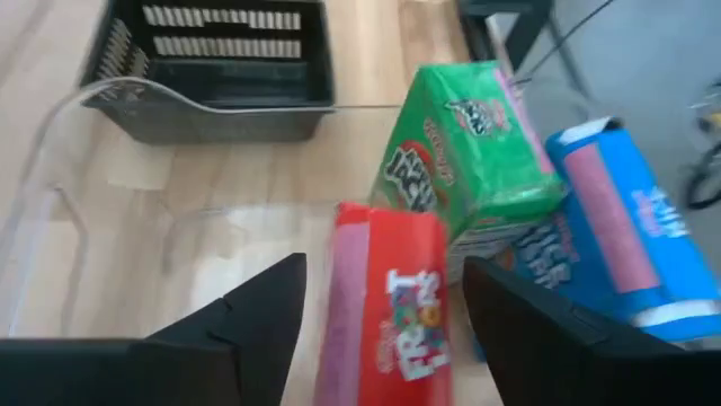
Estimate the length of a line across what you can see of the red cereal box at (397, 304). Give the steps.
True size ≈ 3.3 cm
Endpoints: (329, 304), (446, 304)
Apparent size = 446 − 329 = 117 px
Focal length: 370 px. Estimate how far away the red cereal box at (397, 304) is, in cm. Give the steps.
Depth = focal length × true size / apparent size = 370 × 3.3 / 117 = 10.4 cm
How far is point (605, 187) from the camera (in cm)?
13.2
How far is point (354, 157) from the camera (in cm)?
28.5
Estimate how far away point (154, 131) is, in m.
0.253
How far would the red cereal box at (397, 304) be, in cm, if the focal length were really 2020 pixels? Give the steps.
Depth = focal length × true size / apparent size = 2020 × 3.3 / 117 = 57.0 cm
